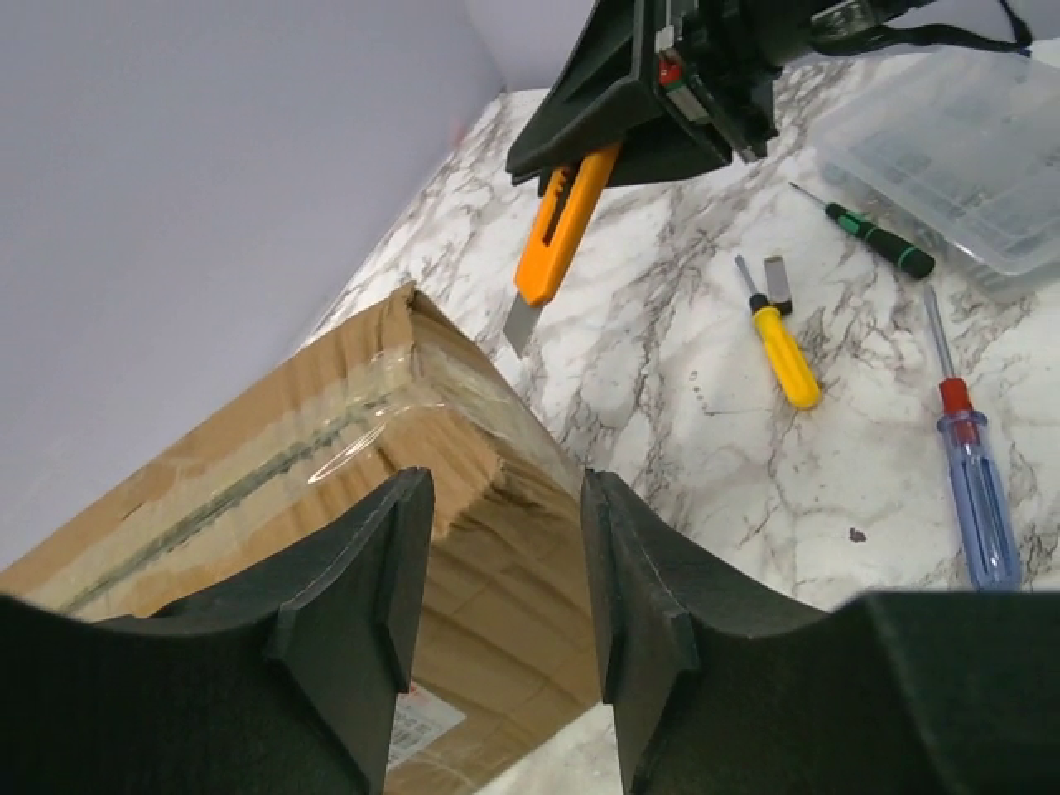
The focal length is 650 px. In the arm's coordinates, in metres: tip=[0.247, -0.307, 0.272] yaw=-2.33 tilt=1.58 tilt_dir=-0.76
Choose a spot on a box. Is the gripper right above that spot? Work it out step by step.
Box: pixel (391, 393)
Spot straight below the gripper: (727, 740)
Error right in the image: about -0.075 m
Error up in the image: about 0.091 m
Image right, in the arm's axes = (cos(yaw), sin(yaw)) = (cos(-2.33), sin(-2.33)) = (-0.688, -0.725)
Image up, in the arm's axes = (-sin(yaw), cos(yaw)) = (0.725, -0.688)
Move = error right * image right + error up * image up = -0.075 * (-0.688, -0.725) + 0.091 * (0.725, -0.688) = (0.118, -0.008) m
New position = tip + move = (0.247, -0.307) + (0.118, -0.008) = (0.365, -0.315) m
Distance to move = sqrt(0.118^2 + (-0.008)^2) = 0.118 m
Lined up (within 0.02 m)? 0.118 >= 0.02, so no
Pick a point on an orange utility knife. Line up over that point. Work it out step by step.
Orange utility knife: pixel (575, 186)
Spot straight below the gripper: (727, 740)
Error right in the image: about 0.011 m (measured parallel to the ground, though from here the point appears left of the landing spot)
Error up in the image: about 0.168 m
Image right, in the arm's axes = (cos(yaw), sin(yaw)) = (cos(-2.33), sin(-2.33)) = (-0.688, -0.725)
Image up, in the arm's axes = (-sin(yaw), cos(yaw)) = (0.725, -0.688)
Move = error right * image right + error up * image up = 0.011 * (-0.688, -0.725) + 0.168 * (0.725, -0.688) = (0.114, -0.124) m
New position = tip + move = (0.247, -0.307) + (0.114, -0.124) = (0.361, -0.431) m
Distance to move = sqrt(0.114^2 + (-0.124)^2) = 0.168 m
Lined up before the move (within 0.02 m)? 0.168 >= 0.02, so no
